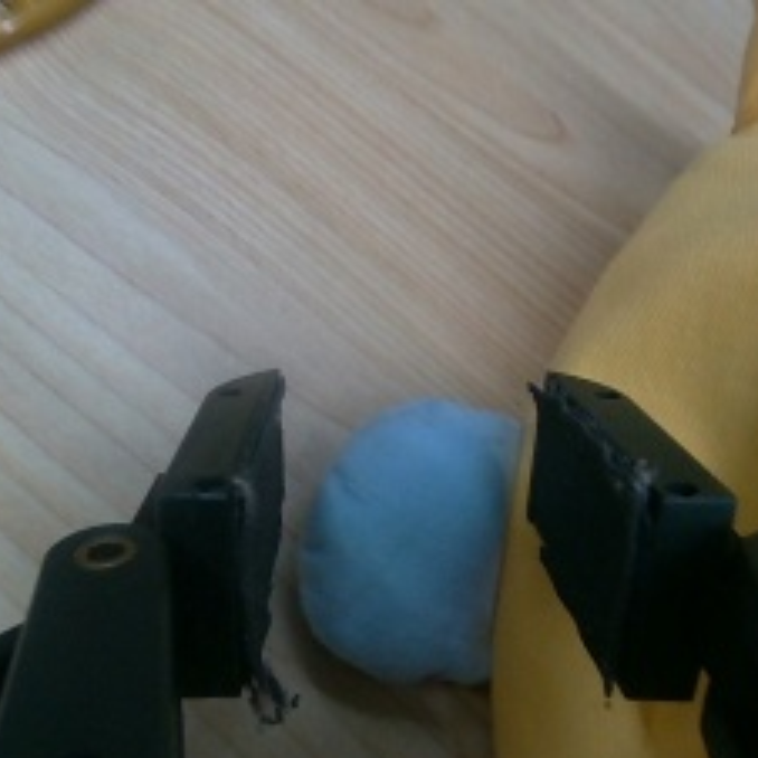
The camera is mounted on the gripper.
What's the physical length of the small pale blue ear @ [400, 551]?
4.2 cm
how wide would u say the small pale blue ear @ [400, 551] is
2.7 cm
What's the distance from my viewpoint to the small pale blue ear @ [400, 551]?
10.4 cm
